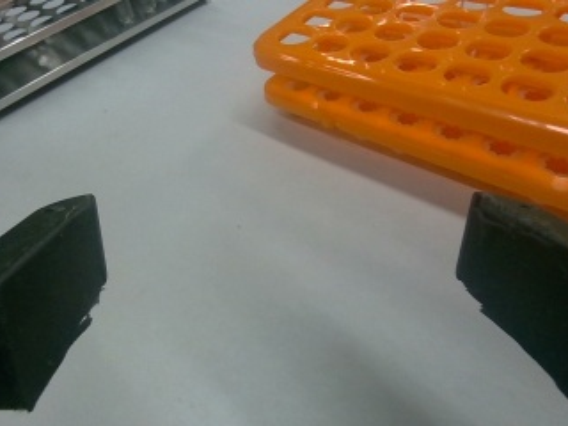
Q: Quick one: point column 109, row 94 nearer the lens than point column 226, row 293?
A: no
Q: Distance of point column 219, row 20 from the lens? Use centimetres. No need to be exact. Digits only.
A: 35
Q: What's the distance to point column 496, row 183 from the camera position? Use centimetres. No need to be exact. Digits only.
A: 17
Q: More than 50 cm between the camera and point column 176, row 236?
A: no
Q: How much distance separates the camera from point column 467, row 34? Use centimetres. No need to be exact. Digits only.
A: 19
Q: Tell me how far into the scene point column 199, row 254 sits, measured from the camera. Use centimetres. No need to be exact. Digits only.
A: 18
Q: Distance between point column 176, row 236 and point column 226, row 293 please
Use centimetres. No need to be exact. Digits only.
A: 4
